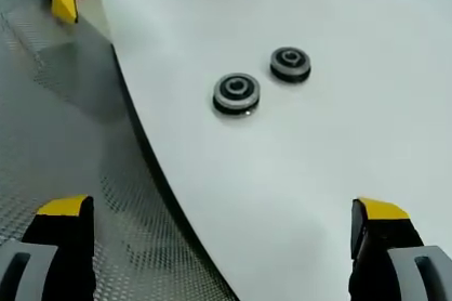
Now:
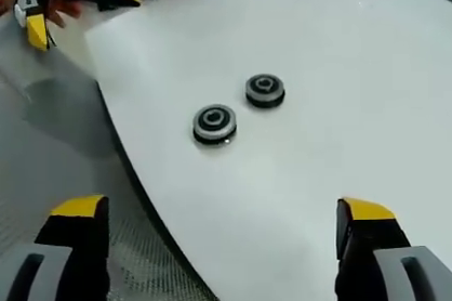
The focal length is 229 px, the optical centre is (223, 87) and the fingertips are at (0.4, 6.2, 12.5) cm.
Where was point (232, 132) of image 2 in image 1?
[254, 104]
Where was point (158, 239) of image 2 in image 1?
[164, 211]
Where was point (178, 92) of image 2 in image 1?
[199, 59]
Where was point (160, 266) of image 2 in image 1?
[164, 240]
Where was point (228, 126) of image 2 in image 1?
[251, 97]
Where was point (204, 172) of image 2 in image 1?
[222, 144]
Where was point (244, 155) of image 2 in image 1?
[265, 130]
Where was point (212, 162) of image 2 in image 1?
[231, 135]
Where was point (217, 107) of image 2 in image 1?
[241, 76]
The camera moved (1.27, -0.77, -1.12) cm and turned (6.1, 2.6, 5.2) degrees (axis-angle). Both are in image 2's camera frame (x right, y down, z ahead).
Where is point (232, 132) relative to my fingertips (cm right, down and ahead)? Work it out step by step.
Match in image 1: (254, 104)
Lens distortion: small
Corrected for the turn = (254, 104) rotated by (-6.1, -2.6, -5.2) degrees = (246, 126)
Disparity in x = 246 - 232 = 14 px
Pixels from centre = 246 - 223 = 23 px
Depth = (focal length · move right - pixels from centre · move ahead) / disparity = (229 · 1.27 - 23 · (-1.12)) / 14 = (290.83 - (-25.76)) / 14 = 316.59 / 14 = 22.6 cm
Right of the camera = (x - centre x) · depth / focal length = (232 - 223) · 22.6 / 229 = 0.9 cm
Down from the camera = (y - centre y) · depth / focal length = (132 - 87) · 22.6 / 229 = 4.4 cm
Offset = (right, down, depth) - fingertips = (0.9, 4.4, 22.6) - (0.4, 6.2, 12.5) = (0.5, -1.8, 10.1) cm
Between the fingers? no
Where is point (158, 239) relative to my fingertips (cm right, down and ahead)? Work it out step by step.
Match in image 1: (164, 211)
Lens distortion: too large to triangulate
Depth ≈ 15.3 cm
Right of the camera ≈ -5.4 cm
Down from the camera ≈ 12.5 cm
Offset = (right, down, depth) - fingertips = (-5.4, 12.5, 15.3) - (0.4, 6.2, 12.5) = (-5.8, 6.3, 2.8) cm
Between the fingers? no
